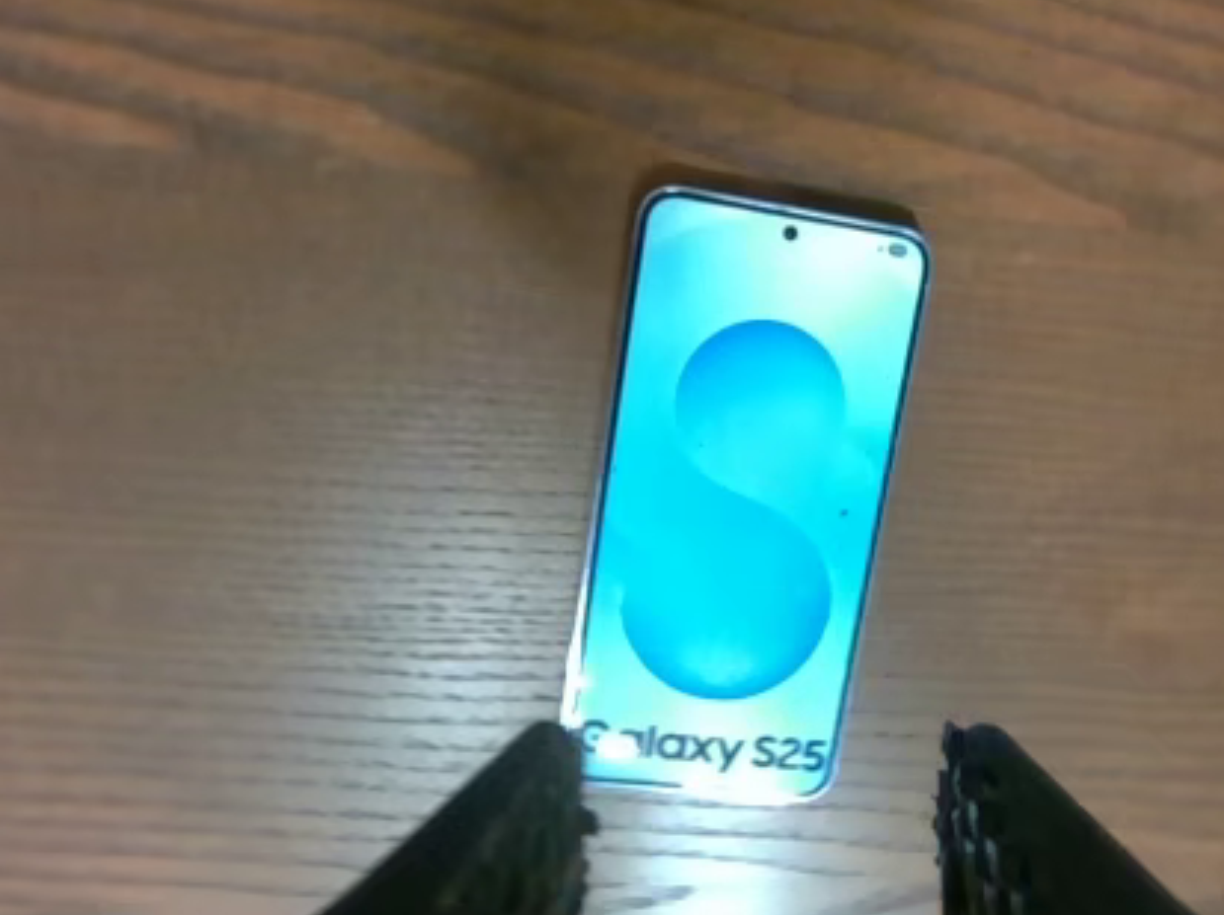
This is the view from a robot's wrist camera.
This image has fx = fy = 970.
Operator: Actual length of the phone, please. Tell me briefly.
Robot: It's about 5.7 inches long.
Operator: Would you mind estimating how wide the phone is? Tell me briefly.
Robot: That'd be about 2.7 inches.
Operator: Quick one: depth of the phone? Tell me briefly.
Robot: The camera is 8.7 inches from the phone.
